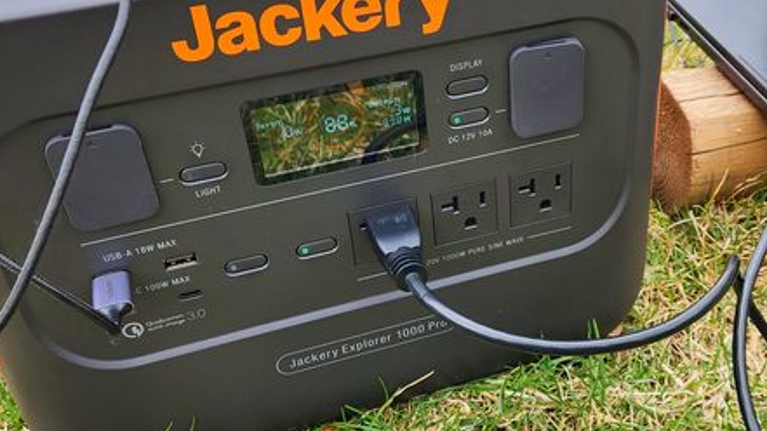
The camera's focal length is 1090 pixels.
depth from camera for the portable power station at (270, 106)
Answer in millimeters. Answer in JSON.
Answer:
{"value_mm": 421}
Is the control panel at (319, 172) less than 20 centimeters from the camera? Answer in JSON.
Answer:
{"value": false}
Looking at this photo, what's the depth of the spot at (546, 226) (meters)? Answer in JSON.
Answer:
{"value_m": 0.505}
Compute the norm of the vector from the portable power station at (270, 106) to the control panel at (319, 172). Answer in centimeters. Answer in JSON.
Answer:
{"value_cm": 3.8}
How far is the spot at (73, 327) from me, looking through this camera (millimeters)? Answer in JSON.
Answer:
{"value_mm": 438}
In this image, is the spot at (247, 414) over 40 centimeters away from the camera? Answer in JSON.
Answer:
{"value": true}
